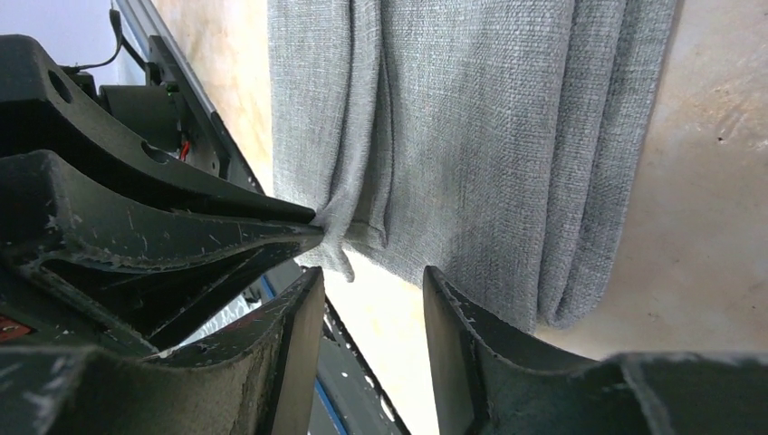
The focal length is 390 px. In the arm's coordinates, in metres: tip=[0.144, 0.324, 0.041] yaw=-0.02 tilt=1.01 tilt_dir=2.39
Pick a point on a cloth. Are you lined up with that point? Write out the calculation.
Cloth: at (462, 106)
Spot straight below the gripper: (418, 259)
Offset right in the picture ≈ 0.022 m
Offset up in the picture ≈ 0.061 m
Picture right, in the arm's axes = (cos(yaw), sin(yaw)) = (cos(-0.02), sin(-0.02)) = (1.000, -0.020)
Picture up, in the arm's axes = (-sin(yaw), cos(yaw)) = (0.020, 1.000)
Move = offset right · picture right + offset up · picture up = 0.022 · (1.000, -0.020) + 0.061 · (0.020, 1.000) = (0.023, 0.061) m
New position = tip + move = (0.144, 0.324) + (0.023, 0.061) = (0.167, 0.385) m
Distance to move = √(0.023² + 0.061²) = 0.065 m
Lined up (within 0.02 m)? 0.065 ≥ 0.02, so no
